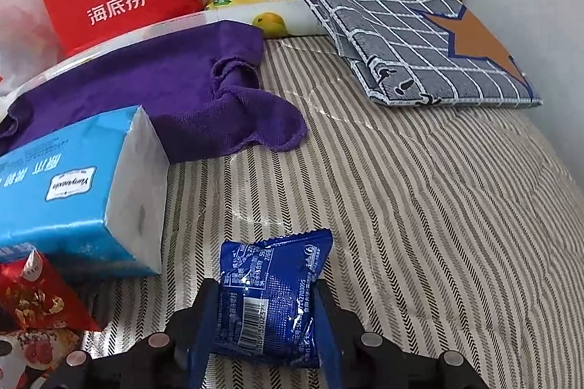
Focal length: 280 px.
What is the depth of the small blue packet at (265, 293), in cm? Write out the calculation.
Physical size ≈ 3.6 cm
Endpoints: (220, 289), (311, 297)
Size in pixels = √((311 - 220)² + (297 - 289)²) = 91 px
Depth = focal length × physical size / size in pixels = 280 × 3.6 / 91 = 11.1 cm
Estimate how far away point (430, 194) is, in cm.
15.4
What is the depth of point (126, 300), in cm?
13.2
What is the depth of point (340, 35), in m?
0.234
